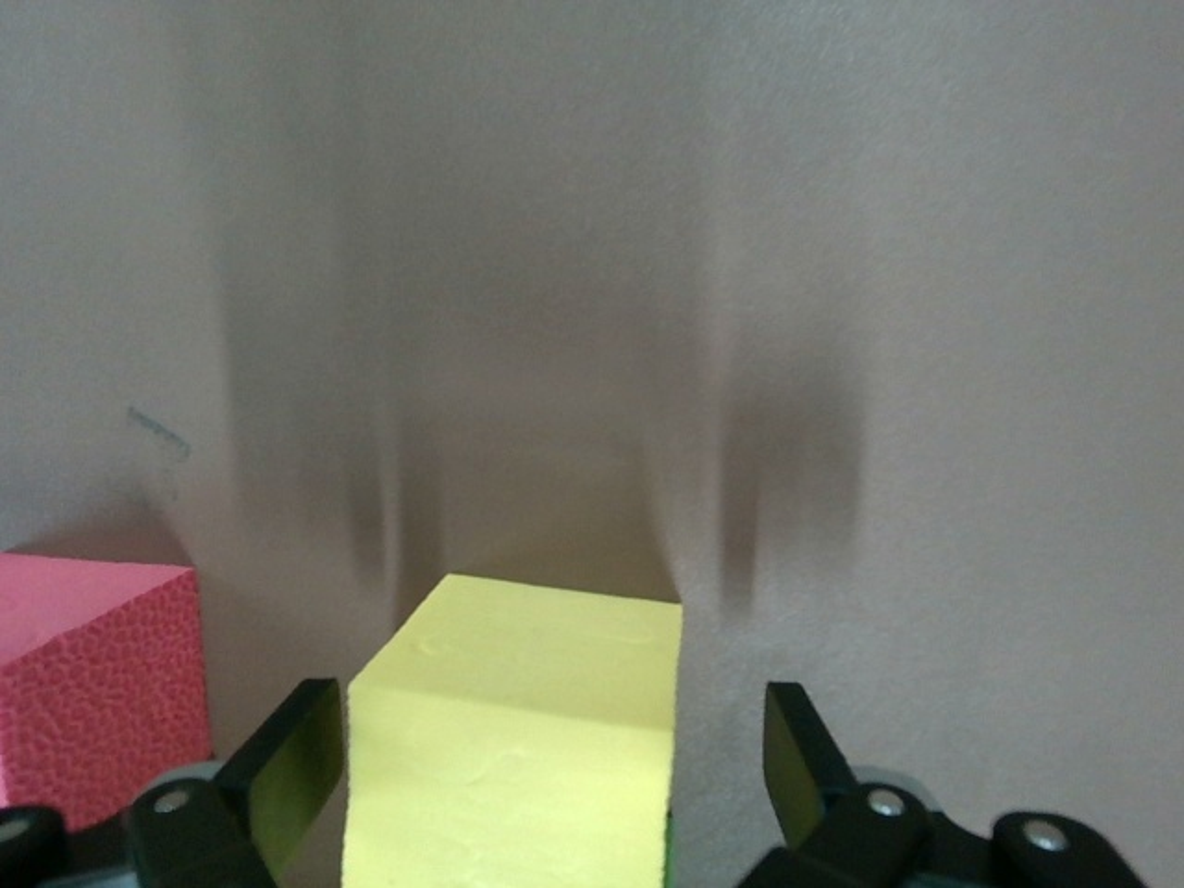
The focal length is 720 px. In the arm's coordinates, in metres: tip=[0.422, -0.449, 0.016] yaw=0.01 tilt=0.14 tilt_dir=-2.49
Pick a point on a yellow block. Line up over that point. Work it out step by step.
Yellow block: at (511, 720)
Where the gripper would land: (552, 723)
Gap right in the image ≈ -0.001 m
Gap up in the image ≈ 0.022 m
Image right, in the arm's axes = (cos(yaw), sin(yaw)) = (cos(0.01), sin(0.01)) = (1.000, 0.010)
Image up, in the arm's axes = (-sin(yaw), cos(yaw)) = (-0.010, 1.000)
Move = gap right * image right + gap up * image up = -0.001 * (1.000, 0.010) + 0.022 * (-0.010, 1.000) = (-0.001, 0.022) m
Goal = tip + move = (0.422, -0.449) + (-0.001, 0.022) = (0.421, -0.427) m
Length of the move = sqrt((-0.001)^2 + 0.022^2) = 0.022 m
Lined up to begin with (within 0.02 m)? 0.022 >= 0.02, so no
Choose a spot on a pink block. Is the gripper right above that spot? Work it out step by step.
Pink block: at (100, 639)
Where the gripper would land: (552, 723)
Gap right in the image ≈ -0.107 m
Gap up in the image ≈ 0.019 m
Image right, in the arm's axes = (cos(yaw), sin(yaw)) = (cos(0.01), sin(0.01)) = (1.000, 0.010)
Image up, in the arm's axes = (-sin(yaw), cos(yaw)) = (-0.010, 1.000)
Move = gap right * image right + gap up * image up = -0.107 * (1.000, 0.010) + 0.019 * (-0.010, 1.000) = (-0.107, 0.018) m
Goal = tip + move = (0.422, -0.449) + (-0.107, 0.018) = (0.315, -0.431) m
Length of the move = sqrt((-0.107)^2 + 0.018^2) = 0.109 m
Lined up (within 0.02 m)? 0.109 >= 0.02, so no
